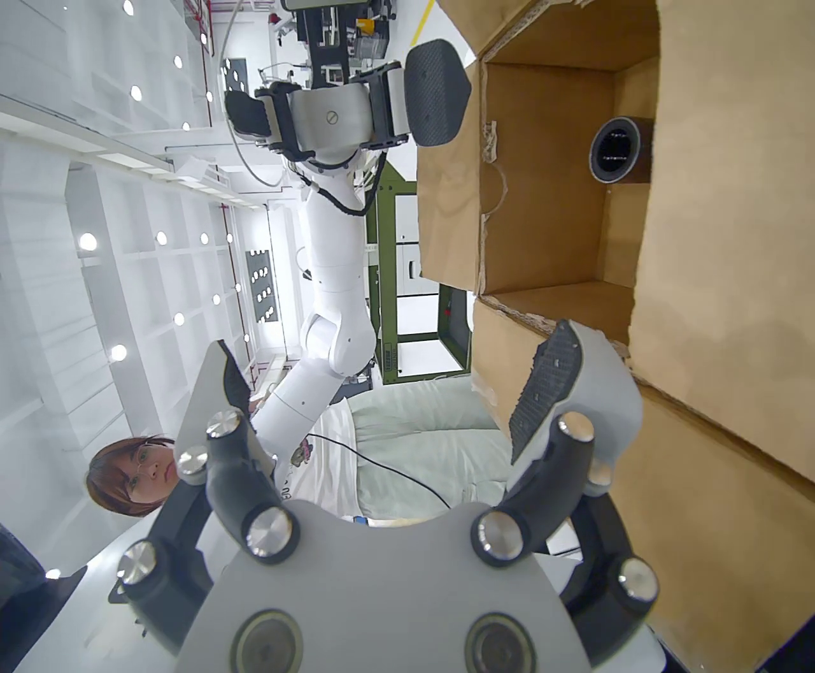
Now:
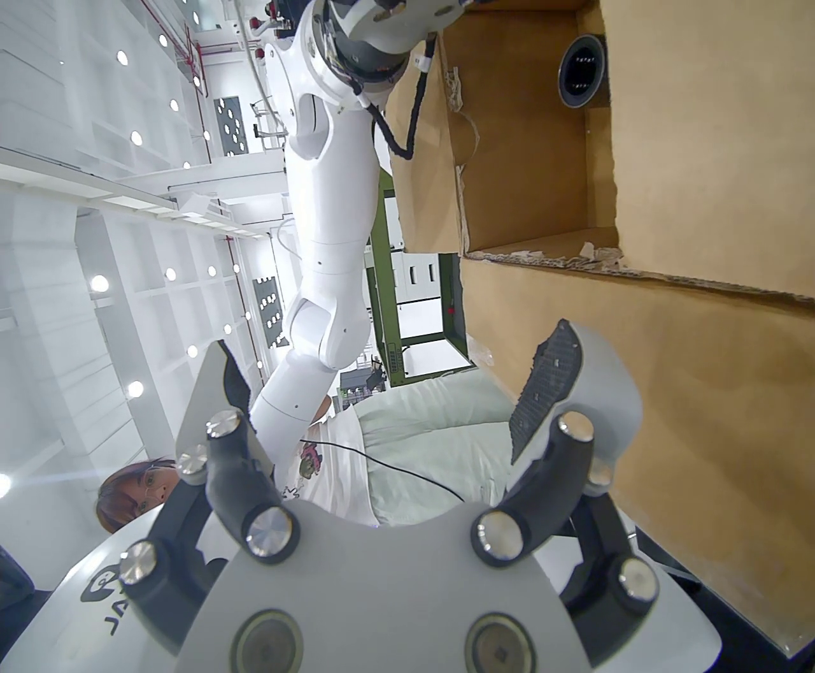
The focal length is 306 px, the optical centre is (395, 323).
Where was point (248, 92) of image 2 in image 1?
[256, 56]
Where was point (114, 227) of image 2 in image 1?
[107, 185]
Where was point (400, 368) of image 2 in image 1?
[394, 367]
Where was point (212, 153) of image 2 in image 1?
[213, 116]
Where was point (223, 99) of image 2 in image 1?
[229, 60]
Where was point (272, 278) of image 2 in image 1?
[266, 251]
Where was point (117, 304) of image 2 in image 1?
[104, 265]
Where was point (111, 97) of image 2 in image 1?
[113, 48]
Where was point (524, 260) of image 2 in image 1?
[539, 325]
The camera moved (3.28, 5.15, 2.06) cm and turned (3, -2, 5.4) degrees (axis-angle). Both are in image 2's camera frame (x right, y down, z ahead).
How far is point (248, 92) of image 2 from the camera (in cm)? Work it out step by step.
Match in image 1: (256, 56)
Lens distortion: too large to triangulate
Depth ≈ 574.4 cm
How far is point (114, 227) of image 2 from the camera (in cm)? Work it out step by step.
Match in image 1: (107, 185)
Lens distortion: too large to triangulate
Depth ≈ 436.0 cm
